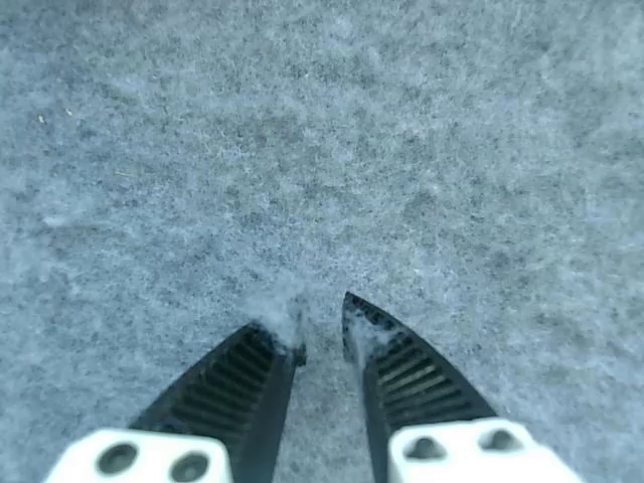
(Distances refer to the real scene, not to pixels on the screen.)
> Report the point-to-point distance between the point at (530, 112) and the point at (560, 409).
approximately 86 mm
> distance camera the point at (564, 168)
approximately 133 mm
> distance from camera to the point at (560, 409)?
approximately 130 mm
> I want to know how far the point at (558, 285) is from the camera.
approximately 131 mm
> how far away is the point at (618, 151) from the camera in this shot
approximately 133 mm
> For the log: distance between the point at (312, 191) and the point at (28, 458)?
approximately 114 mm
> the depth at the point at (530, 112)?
approximately 134 mm
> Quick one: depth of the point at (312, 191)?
approximately 134 mm
